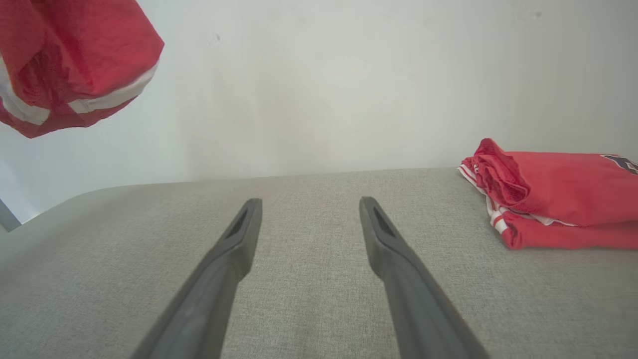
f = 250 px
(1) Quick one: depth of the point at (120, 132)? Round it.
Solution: Maybe 63 centimeters.
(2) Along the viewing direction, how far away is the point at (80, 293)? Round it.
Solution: Somewhere near 23 centimeters.
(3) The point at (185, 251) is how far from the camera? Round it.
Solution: It's roughly 26 centimeters from the lens.
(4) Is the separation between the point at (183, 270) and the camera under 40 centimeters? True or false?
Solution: true
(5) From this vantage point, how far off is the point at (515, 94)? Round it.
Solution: Around 43 centimeters.
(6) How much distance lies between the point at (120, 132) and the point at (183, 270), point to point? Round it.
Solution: Around 60 centimeters.
